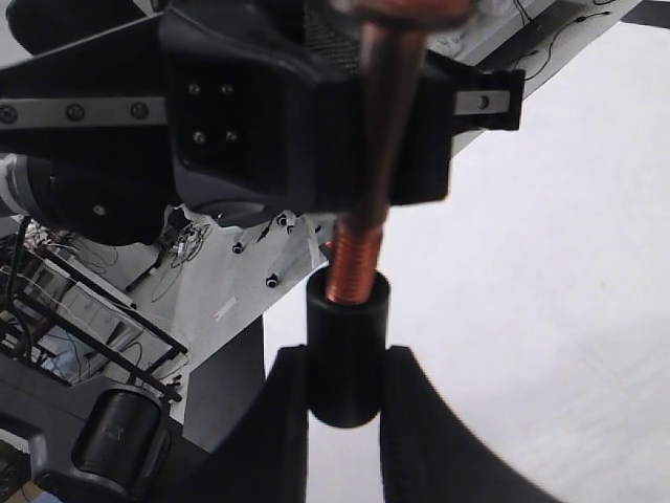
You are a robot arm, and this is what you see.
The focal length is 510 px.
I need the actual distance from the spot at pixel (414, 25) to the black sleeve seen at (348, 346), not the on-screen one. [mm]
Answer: 61
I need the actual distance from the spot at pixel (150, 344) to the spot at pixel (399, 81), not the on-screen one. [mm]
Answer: 2982
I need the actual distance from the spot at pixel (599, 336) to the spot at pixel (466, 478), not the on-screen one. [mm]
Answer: 347
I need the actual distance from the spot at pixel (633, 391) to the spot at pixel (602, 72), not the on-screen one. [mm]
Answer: 397
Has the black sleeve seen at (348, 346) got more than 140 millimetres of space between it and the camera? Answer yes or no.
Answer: no
